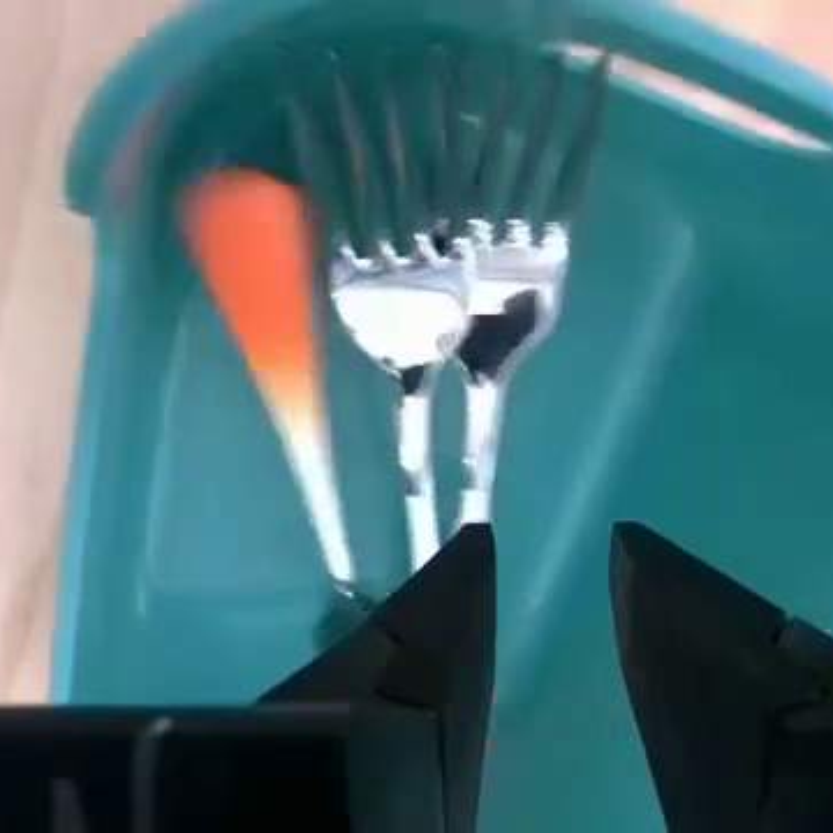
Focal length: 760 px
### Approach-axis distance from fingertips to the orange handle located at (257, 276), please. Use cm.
roughly 4.4 cm

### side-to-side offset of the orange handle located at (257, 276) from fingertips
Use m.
0.054 m to the left

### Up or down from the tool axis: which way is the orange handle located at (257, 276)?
up

